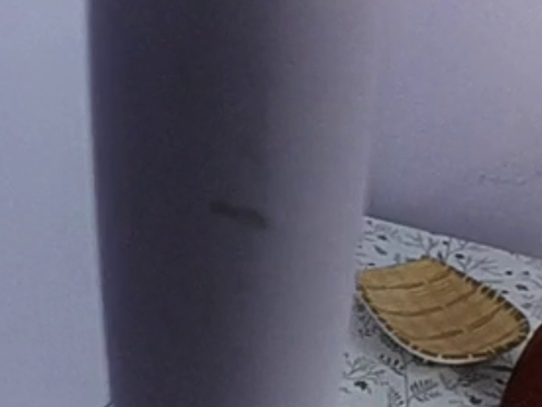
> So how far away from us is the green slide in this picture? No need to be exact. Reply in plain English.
I can't answer that: there isn't a green slide in the photo.
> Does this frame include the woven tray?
yes
